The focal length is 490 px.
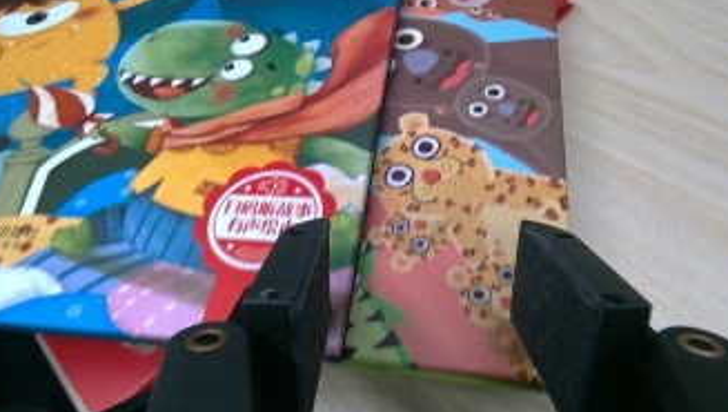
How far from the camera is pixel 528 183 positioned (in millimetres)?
134

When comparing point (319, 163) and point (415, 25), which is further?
point (415, 25)

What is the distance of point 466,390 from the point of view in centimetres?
13.5

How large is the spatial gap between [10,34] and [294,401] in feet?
0.649

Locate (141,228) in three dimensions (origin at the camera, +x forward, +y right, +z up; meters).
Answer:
(0.118, -0.054, -0.005)

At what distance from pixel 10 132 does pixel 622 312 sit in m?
0.176

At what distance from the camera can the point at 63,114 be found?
15.8cm

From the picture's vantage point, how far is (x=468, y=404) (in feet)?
0.435

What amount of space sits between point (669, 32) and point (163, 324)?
225 millimetres

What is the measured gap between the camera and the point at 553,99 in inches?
5.92

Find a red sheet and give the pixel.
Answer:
(94,364)

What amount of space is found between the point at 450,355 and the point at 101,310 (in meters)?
0.076

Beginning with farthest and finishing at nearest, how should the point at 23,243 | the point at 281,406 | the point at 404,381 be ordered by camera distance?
1. the point at 404,381
2. the point at 23,243
3. the point at 281,406

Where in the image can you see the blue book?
[148,96]

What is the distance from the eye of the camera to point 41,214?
12.6 centimetres

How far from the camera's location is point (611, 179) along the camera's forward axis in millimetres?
170

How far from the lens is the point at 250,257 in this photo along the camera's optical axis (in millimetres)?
108

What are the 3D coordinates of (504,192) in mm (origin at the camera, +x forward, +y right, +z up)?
(132, 39, 4)

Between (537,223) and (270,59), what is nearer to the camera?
(537,223)
